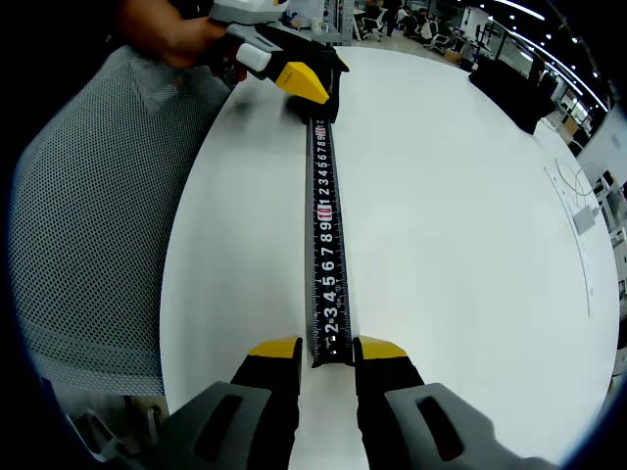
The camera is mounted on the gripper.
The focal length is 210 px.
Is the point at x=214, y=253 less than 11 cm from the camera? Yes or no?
no
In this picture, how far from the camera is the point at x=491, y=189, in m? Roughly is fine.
about 0.17 m
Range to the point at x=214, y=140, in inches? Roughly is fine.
about 8 in
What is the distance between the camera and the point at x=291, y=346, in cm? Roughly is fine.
about 9 cm
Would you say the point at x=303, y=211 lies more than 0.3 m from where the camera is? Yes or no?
no
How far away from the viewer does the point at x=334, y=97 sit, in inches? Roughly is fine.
about 7 in
